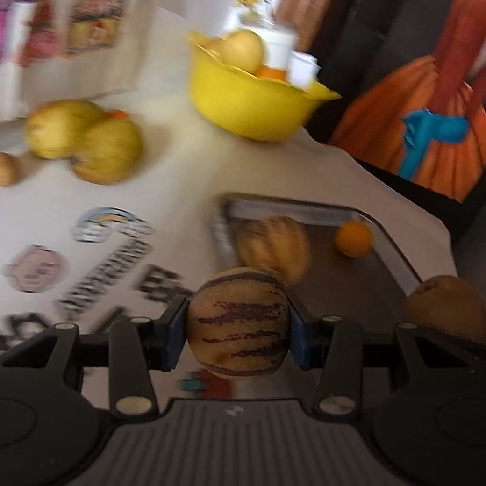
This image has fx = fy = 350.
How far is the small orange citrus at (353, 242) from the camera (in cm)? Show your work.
Physical span ≈ 3.6 cm
Edge pixels: (353, 220), (353, 258)
Span in pixels = 258 − 220 = 38 px
Distance = focal length × physical span / span in pixels = 350 × 3.6 / 38 = 33.2 cm
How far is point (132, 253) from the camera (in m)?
0.231
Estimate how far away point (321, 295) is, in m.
0.266
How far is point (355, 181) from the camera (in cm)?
48.9
